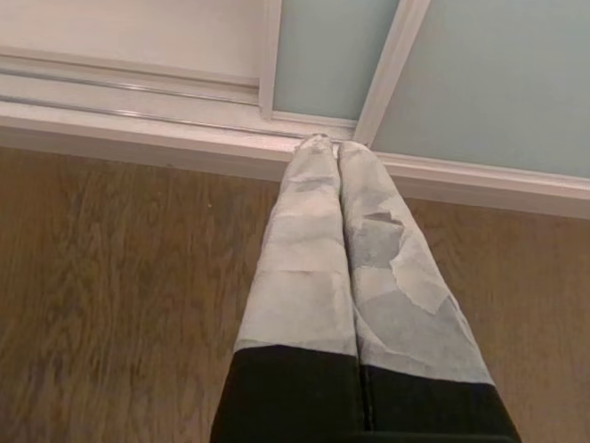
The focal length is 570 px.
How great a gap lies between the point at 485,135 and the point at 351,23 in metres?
0.204

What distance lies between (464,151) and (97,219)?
451mm

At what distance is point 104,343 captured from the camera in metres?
0.660

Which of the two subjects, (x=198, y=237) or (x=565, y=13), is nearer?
(x=565, y=13)

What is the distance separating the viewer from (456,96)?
1.890 ft

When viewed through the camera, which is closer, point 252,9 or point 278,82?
point 278,82

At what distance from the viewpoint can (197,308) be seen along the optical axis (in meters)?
0.684

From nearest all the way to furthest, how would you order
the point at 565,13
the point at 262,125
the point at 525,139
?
the point at 565,13
the point at 525,139
the point at 262,125

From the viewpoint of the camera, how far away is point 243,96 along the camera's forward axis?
28.27 inches

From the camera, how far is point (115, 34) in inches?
28.57

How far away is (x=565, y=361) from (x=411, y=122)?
35.0 cm

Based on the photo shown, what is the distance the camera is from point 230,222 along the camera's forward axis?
2.391 ft

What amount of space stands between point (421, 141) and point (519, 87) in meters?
0.130

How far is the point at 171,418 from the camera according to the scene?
638 mm

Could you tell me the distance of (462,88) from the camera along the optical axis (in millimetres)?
563

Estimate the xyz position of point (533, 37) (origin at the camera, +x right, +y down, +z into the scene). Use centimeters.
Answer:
(20.7, -16.0, 49.5)

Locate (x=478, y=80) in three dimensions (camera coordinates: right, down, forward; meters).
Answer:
(0.177, -0.136, 0.553)

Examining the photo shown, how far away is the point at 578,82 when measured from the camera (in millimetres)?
543

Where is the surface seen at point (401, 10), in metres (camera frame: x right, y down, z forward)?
(0.092, -0.182, 0.488)

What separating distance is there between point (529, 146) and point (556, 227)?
0.585ft

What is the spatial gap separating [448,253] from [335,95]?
25.4 cm

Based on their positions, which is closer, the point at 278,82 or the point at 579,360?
the point at 278,82

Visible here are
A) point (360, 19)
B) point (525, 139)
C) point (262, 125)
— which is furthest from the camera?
point (262, 125)
